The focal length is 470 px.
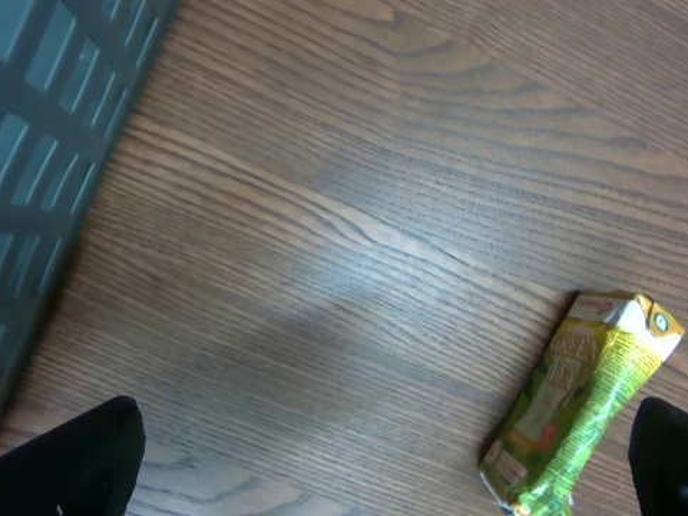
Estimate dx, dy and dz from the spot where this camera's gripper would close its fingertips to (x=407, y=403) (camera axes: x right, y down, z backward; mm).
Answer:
(32, 52, -179)

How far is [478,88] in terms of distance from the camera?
0.284 meters

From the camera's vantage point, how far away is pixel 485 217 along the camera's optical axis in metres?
0.282

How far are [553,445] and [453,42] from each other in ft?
0.785

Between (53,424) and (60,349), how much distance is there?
0.132 feet

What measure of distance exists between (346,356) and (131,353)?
11.7 cm

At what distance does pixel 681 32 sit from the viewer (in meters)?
0.299

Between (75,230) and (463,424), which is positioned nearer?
(75,230)

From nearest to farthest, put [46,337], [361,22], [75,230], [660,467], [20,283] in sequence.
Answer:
1. [660,467]
2. [20,283]
3. [75,230]
4. [46,337]
5. [361,22]

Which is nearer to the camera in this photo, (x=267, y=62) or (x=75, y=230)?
(x=75, y=230)

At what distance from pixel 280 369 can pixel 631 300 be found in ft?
0.642

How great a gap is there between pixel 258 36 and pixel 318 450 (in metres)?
0.241

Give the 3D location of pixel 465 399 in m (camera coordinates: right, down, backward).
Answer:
(0.074, 0.086, -0.278)

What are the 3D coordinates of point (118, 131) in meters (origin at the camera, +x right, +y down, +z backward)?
(-0.112, -0.063, -0.240)

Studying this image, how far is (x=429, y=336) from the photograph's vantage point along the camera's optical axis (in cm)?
27.6

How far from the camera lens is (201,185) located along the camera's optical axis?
266mm

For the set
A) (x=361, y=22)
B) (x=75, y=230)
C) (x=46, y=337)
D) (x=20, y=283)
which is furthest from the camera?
(x=361, y=22)

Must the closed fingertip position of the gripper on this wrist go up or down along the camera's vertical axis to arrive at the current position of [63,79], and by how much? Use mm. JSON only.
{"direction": "up", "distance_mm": 93}

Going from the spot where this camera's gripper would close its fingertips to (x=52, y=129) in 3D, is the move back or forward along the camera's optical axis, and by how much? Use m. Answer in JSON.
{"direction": "forward", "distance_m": 0.071}

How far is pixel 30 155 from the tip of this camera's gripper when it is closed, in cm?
14.3

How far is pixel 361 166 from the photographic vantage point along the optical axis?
275mm

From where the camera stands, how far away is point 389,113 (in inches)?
10.92

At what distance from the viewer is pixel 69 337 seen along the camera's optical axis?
0.257 metres

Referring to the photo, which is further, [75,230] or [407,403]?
[407,403]

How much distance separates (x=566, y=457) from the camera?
0.734 feet

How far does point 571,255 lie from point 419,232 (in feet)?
0.332

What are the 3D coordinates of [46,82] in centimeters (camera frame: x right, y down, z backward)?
(-9.2, -5.5, -15.1)
